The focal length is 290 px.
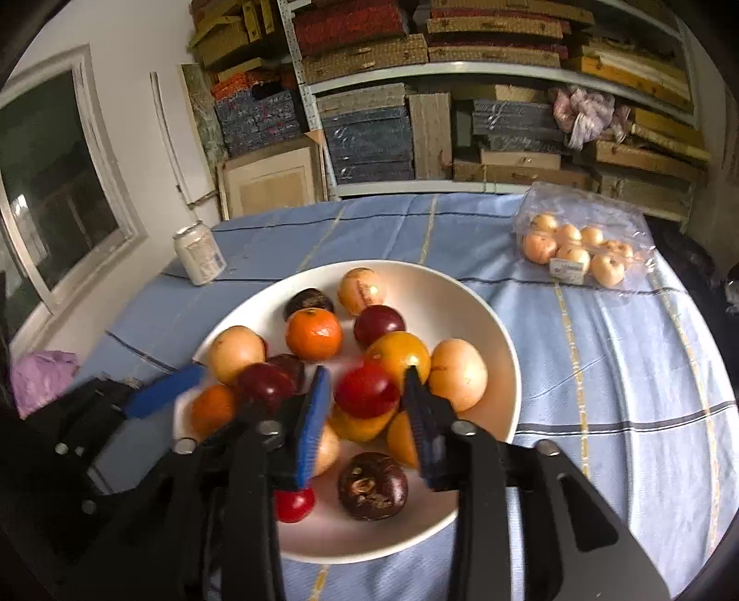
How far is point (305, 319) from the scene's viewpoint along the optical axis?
0.210 meters

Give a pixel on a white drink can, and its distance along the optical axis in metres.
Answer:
(200, 252), 0.361 metres

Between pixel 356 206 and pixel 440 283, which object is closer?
pixel 440 283

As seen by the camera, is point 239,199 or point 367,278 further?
point 239,199

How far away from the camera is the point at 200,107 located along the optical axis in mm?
1077

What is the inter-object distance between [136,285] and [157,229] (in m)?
0.296

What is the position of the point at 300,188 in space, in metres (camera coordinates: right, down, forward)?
(-0.293, -0.526, 1.193)

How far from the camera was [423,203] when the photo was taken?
1.445 feet

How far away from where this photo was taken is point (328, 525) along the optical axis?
0.125 metres

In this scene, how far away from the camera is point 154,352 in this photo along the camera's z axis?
0.953 feet

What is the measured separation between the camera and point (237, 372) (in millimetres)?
176

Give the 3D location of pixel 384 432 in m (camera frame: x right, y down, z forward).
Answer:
(0.012, 0.079, 0.163)

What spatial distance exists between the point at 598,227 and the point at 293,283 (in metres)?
0.361

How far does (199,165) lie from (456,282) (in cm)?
155.8

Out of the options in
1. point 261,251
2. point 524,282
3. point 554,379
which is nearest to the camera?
point 554,379

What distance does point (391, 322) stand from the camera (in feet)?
0.676

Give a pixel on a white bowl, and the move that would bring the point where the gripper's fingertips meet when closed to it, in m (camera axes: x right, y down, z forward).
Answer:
[416,282], offset (0.045, -0.056, 0.124)

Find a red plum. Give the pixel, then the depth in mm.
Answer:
(367, 391), 133 mm

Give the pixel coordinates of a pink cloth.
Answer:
(42, 375)

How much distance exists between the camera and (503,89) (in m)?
0.776

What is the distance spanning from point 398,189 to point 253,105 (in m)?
0.900
